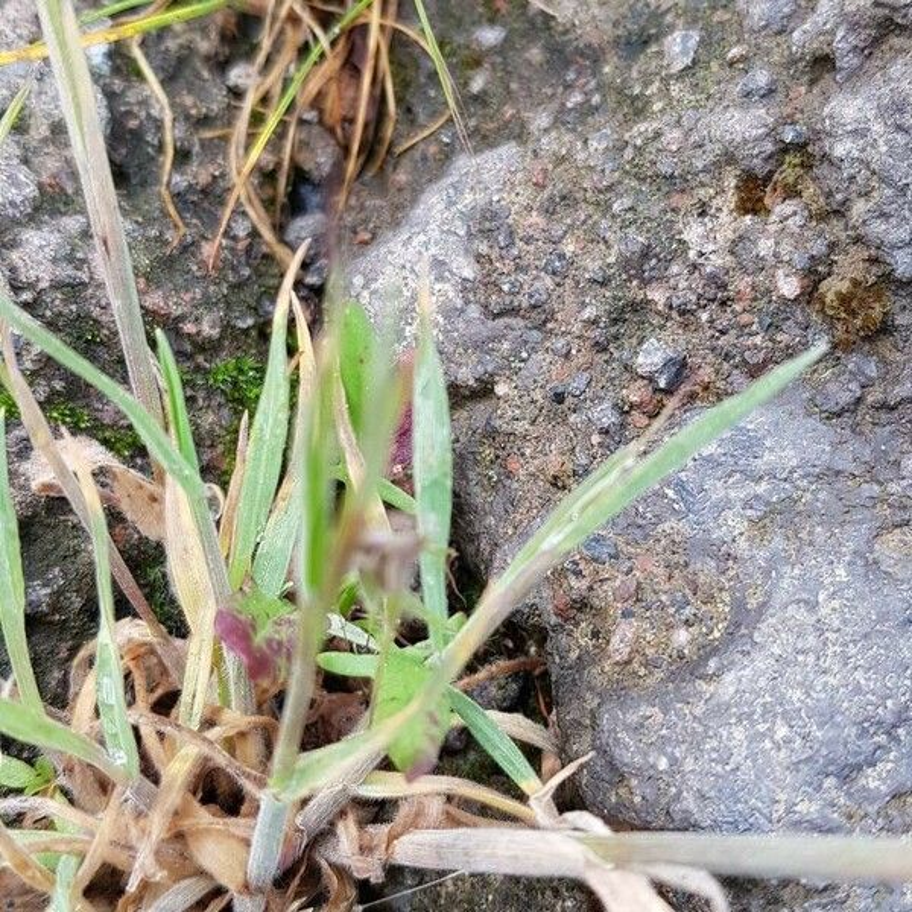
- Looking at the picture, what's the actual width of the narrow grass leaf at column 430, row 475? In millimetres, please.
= 6
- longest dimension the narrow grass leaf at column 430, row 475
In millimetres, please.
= 50
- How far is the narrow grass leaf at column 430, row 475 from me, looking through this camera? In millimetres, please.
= 220
